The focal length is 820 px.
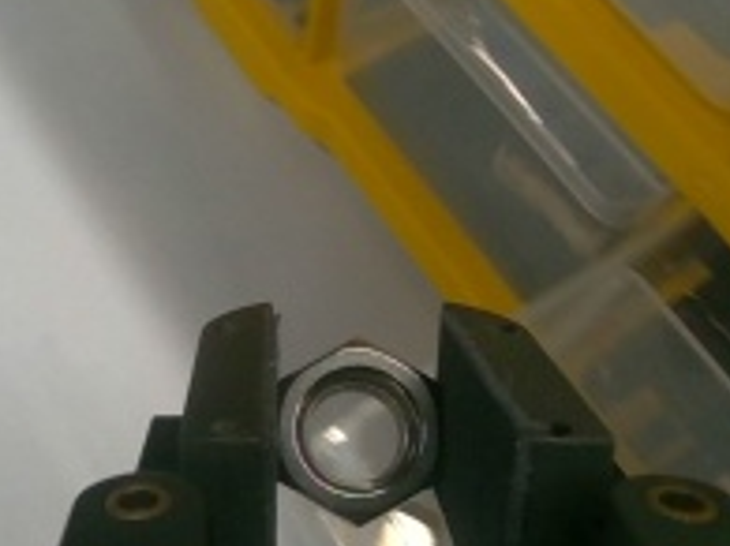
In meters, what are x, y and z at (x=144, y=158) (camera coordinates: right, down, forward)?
(-0.076, -0.039, 0.277)

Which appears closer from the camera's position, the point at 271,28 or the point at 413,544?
the point at 413,544

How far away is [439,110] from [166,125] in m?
0.104

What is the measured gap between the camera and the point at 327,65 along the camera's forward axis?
0.272m

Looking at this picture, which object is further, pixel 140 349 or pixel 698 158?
pixel 140 349

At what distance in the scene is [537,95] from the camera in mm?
183

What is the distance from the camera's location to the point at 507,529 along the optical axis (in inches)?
3.05

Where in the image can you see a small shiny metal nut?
(353, 435)

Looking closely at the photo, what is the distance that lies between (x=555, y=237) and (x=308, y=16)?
0.105 m

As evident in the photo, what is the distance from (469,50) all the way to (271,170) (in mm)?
108

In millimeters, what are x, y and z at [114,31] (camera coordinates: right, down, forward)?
(-93, -89, 300)

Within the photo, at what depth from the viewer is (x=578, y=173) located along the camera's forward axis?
0.178 metres

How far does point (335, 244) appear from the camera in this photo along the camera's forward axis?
274mm

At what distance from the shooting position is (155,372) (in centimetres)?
24.3

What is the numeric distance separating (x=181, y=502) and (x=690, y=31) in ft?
0.434

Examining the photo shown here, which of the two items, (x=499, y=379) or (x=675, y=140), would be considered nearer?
(x=499, y=379)

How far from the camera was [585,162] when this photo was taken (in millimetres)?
177

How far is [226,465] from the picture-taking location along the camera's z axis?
0.074m
